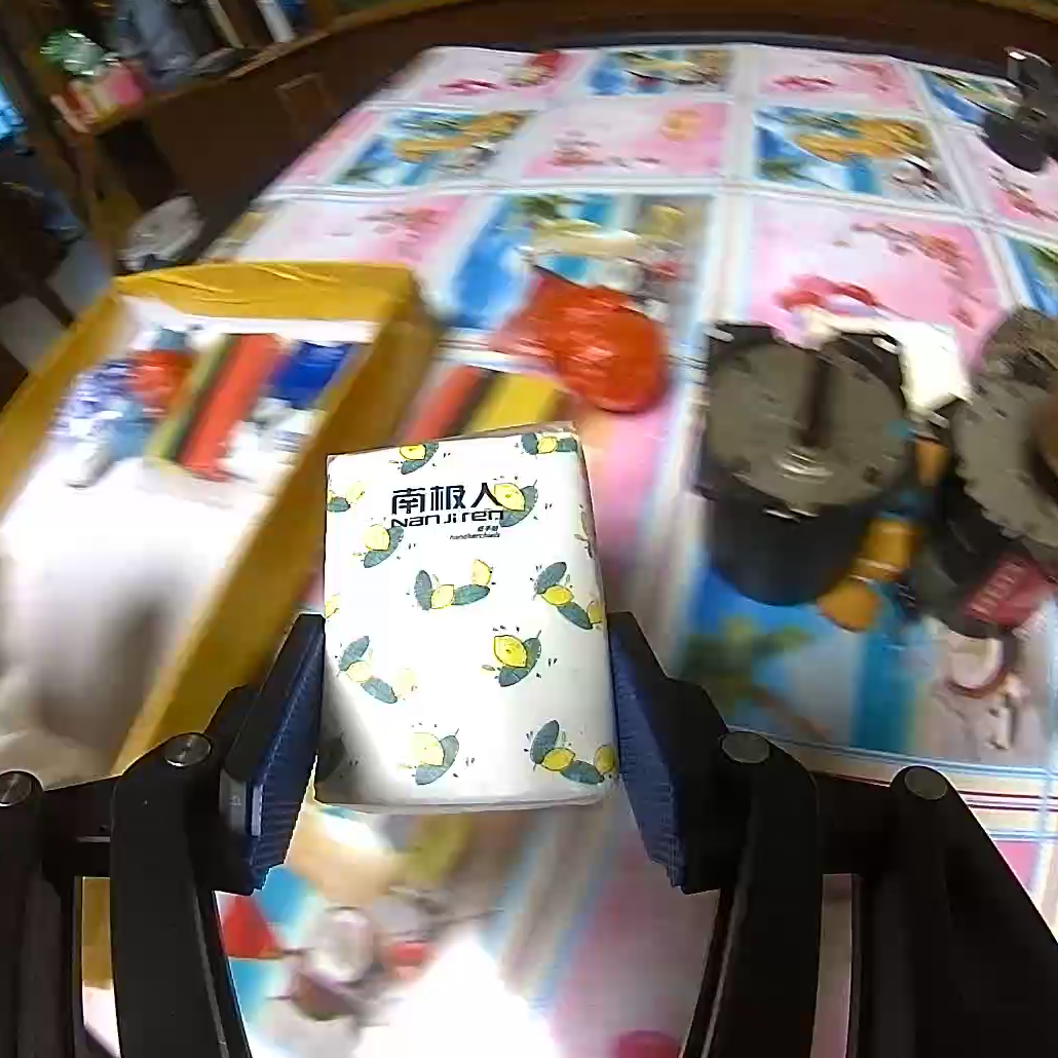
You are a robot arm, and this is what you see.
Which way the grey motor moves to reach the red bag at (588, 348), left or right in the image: left.
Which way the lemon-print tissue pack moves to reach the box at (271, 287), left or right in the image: left.
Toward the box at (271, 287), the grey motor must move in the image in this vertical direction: up.
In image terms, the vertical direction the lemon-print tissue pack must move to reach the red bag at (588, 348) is up.
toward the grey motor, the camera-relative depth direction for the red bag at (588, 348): closer
